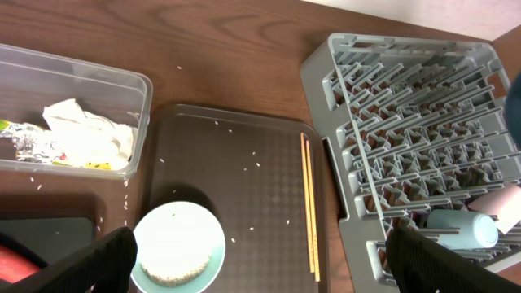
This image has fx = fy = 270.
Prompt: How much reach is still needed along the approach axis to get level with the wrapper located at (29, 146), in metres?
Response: Close to 0.235 m.

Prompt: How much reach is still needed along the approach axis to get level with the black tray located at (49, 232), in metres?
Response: Close to 0.180 m.

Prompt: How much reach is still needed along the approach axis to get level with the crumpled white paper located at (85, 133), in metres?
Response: Close to 0.246 m.

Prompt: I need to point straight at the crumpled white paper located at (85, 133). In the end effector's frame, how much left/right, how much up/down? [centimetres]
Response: It's 23.3 cm left and 6.5 cm down in the gripper's frame.

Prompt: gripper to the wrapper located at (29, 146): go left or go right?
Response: It's left for the wrapper located at (29, 146).

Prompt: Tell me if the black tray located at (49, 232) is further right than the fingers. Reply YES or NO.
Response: NO

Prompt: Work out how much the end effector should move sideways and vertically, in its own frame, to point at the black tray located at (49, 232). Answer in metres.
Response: The sideways and vertical offset from the gripper's axis to the black tray located at (49, 232) is 0.272 m left and 0.173 m down.

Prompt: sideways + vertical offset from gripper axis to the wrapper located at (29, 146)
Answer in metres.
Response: To line the gripper up with the wrapper located at (29, 146) in its own frame, it should move 0.304 m left and 0.078 m down.

